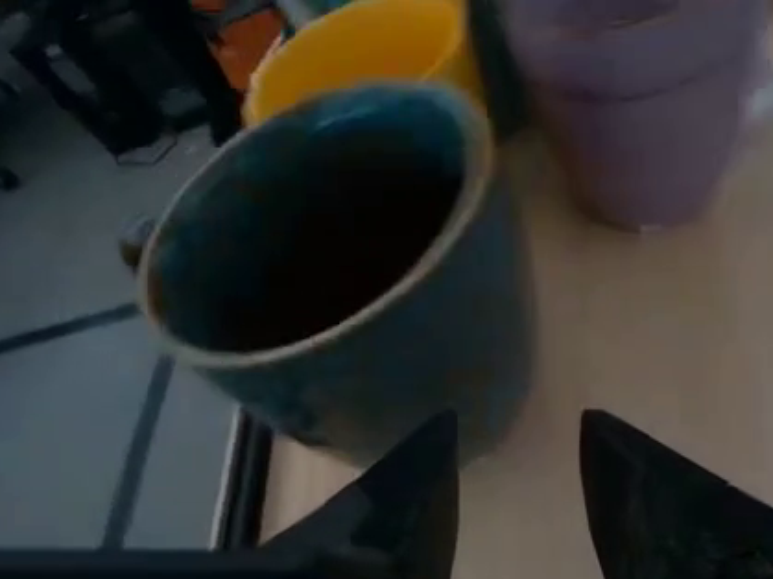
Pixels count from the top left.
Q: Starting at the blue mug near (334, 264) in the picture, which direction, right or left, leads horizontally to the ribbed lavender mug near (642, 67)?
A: Right
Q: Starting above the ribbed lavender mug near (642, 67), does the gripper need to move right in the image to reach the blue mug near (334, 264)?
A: No
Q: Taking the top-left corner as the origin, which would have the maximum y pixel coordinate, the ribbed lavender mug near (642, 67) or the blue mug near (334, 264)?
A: The blue mug
